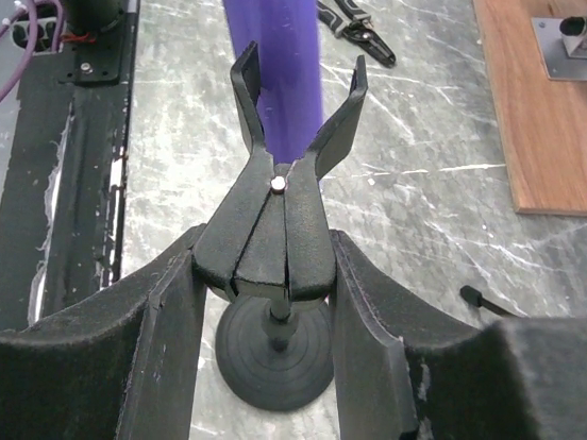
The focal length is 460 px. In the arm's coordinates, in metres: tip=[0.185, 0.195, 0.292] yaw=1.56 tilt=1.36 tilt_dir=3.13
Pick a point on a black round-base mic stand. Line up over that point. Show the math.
Black round-base mic stand: at (272, 336)
Where the gripper would land: (268, 240)
Offset right in the image ≈ 0.003 m
Offset up in the image ≈ 0.016 m (measured parallel to the ground, though from here the point appears below the landing spot)
Image right, in the arm's axes = (cos(yaw), sin(yaw)) = (cos(1.56), sin(1.56)) = (0.011, 1.000)
Image up, in the arm's axes = (-sin(yaw), cos(yaw)) = (-1.000, 0.011)
Move = offset right · image right + offset up · image up = 0.003 · (0.011, 1.000) + 0.016 · (-1.000, 0.011) = (-0.016, 0.003) m
Goal = tip + move = (0.185, 0.195) + (-0.016, 0.003) = (0.169, 0.198) m
Distance to move = √((-0.016)² + 0.003²) = 0.016 m
Already lined up (within 0.02 m)? 0.016 < 0.02, so yes
